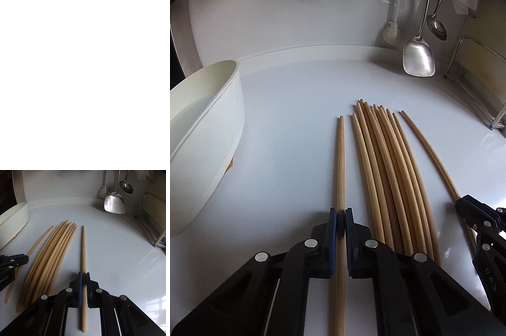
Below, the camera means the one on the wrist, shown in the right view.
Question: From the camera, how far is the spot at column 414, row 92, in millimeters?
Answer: 252

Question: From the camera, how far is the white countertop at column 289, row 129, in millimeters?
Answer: 181

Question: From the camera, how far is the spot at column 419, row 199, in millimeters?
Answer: 130

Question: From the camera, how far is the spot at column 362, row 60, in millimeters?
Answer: 320

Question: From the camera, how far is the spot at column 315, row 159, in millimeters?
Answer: 158

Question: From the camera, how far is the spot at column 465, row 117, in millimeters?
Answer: 230

